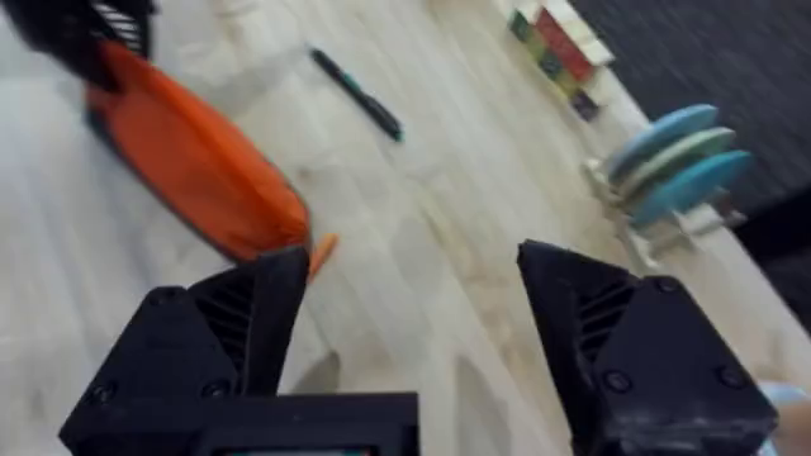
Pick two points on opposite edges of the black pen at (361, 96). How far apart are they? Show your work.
True size ≈ 13.3 cm
Edge pixels: (313, 48), (401, 136)
Size in pixels = sqrt((401 - 313)^2 + (136 - 48)^2) = 124 px
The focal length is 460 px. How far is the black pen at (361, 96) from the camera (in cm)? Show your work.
Distance from the camera = focal length * true size / size in pixels = 460 * 13.3 / 124 = 49.3 cm
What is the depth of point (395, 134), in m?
0.472
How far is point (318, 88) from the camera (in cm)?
48.3
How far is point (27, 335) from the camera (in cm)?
35.4
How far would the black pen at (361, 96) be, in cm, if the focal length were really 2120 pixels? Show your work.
Distance from the camera = focal length * true size / size in pixels = 2120 * 13.3 / 124 = 227.4 cm
